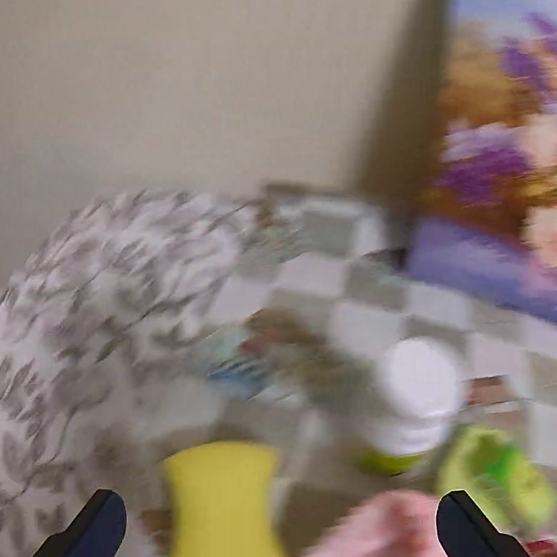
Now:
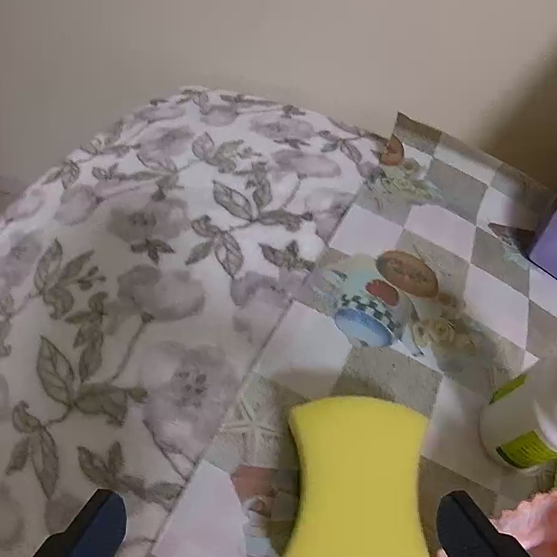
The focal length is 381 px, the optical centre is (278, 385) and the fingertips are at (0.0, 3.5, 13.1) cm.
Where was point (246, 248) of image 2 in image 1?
[140, 339]
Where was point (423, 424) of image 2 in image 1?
[277, 456]
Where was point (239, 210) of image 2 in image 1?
[135, 307]
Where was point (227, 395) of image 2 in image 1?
[131, 458]
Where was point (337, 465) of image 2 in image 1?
[198, 498]
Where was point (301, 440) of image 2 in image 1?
[171, 484]
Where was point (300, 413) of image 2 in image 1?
[169, 463]
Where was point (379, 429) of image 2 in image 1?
[233, 467]
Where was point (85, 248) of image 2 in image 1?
[27, 360]
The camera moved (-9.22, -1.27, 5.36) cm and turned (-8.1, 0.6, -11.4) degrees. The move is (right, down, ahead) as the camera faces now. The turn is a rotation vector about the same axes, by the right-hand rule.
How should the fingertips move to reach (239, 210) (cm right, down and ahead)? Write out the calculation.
Same point in image 1: (135, 307)
Lens distortion: too large to triangulate
Depth by eye ≈ 28.9 cm
Right of the camera ≈ -3.2 cm
Down from the camera ≈ -14.5 cm
Offset = (right, down, depth) - fingertips = (-3.2, -14.5, 28.9) - (0.0, 3.5, 13.1) = (-3.2, -18.0, 15.8) cm
Would closing now pinch that exact spot? no
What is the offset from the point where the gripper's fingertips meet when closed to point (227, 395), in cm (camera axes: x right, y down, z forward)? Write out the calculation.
Same point in image 1: (131, 458)
Lens distortion: too large to triangulate
Depth by eye ≈ 22.6 cm
Right of the camera = (x - centre x) × depth / focal length = (227 - 278) × 22.6 / 381 = -3.0 cm
Down from the camera = (y - centre y) × depth / focal length = (395 - 385) × 22.6 / 381 = 0.6 cm
Offset = (right, down, depth) - fingertips = (-3.0, 0.6, 22.6) - (0.0, 3.5, 13.1) = (-3.0, -2.9, 9.5) cm
Would closing now pinch that exact spot? no
